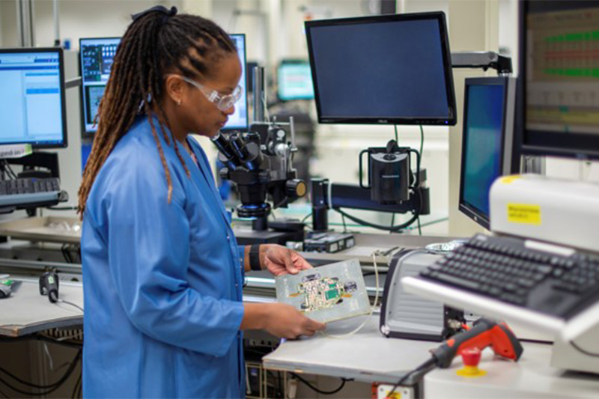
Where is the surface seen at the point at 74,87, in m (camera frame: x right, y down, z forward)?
(-0.89, -0.44, 3.17)

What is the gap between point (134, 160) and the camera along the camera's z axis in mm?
1587

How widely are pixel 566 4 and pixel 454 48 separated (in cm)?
149

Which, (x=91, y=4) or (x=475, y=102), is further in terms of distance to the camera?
(x=91, y=4)

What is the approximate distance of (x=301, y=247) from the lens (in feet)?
8.46

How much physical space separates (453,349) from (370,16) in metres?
1.16

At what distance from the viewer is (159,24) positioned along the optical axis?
5.47ft

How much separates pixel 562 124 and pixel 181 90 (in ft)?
2.44

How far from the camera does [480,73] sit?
282 centimetres

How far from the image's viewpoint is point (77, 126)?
3.49 metres

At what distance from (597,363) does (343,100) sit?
1.32m

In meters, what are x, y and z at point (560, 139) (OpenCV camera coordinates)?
(0.45, -0.10, 1.40)

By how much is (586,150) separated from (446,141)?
5.33 meters

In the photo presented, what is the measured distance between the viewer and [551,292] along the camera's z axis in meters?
1.24

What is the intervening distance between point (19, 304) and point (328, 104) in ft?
3.69

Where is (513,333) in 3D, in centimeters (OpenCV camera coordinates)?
(43, 27, 163)

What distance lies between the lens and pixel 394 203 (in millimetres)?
2471

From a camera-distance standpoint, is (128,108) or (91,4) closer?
(128,108)

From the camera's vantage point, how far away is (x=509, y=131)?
1.62 meters

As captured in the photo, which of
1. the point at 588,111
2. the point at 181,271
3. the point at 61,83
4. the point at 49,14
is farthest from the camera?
the point at 49,14

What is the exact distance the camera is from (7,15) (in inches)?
296

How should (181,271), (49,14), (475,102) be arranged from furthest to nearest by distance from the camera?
(49,14) → (475,102) → (181,271)
